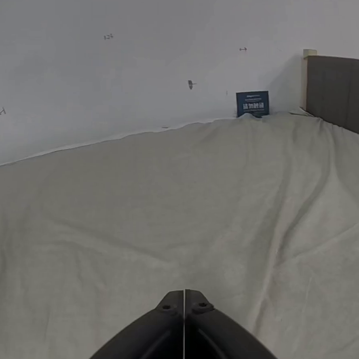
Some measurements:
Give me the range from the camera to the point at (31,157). 933 mm
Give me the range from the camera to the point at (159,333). 71 mm
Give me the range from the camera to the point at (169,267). 332 mm
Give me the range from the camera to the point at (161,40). 918 mm
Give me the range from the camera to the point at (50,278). 322 mm
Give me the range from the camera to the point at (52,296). 291 mm
